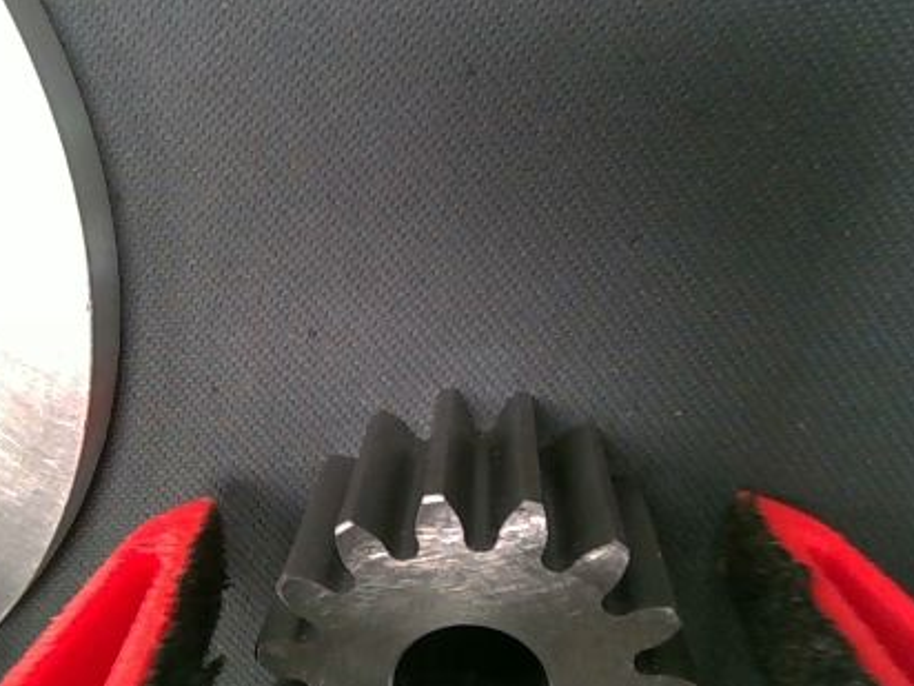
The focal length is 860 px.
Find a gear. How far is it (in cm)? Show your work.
Location: (475, 589)
Edge pixels: (278, 675), (664, 572)
Size in pixels = √((664 - 278)² + (675 - 572)²) = 400 px
Actual size ≈ 3.7 cm
Distance from the camera = focal length × actual size / size in pixels = 860 × 3.7 / 400 = 8.0 cm
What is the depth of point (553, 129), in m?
0.086
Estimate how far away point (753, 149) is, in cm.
8.5
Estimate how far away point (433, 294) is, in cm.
9.2
